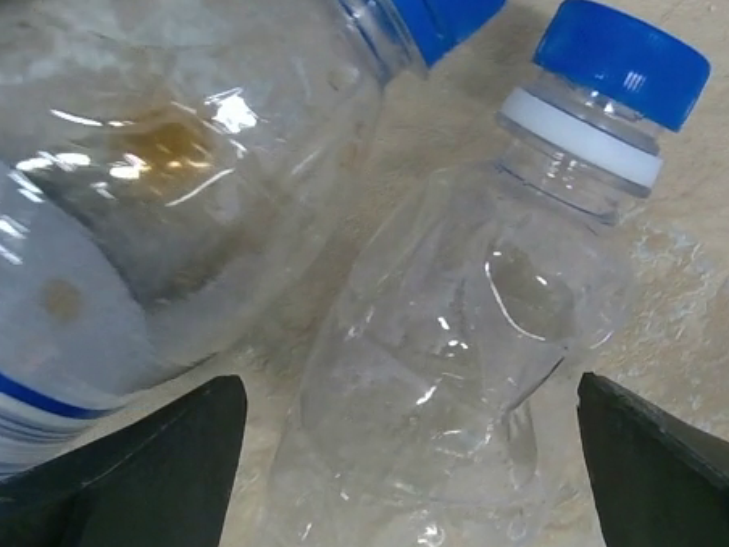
If you packed items into a bag while scanning the picture left to right, would the bottle seen at [412, 489] go in after the blue cap seen at [608, 52]?
no

Is a rightward move in the image the correct choice for getting from the blue cap seen at [608, 52] to the bottle seen at [412, 489]?
no

In OpenGL-style texture coordinates with v = 0 at the bottom of the image, which has the smaller v, the blue cap seen at [608, 52] or the bottle seen at [412, 489]?
the bottle

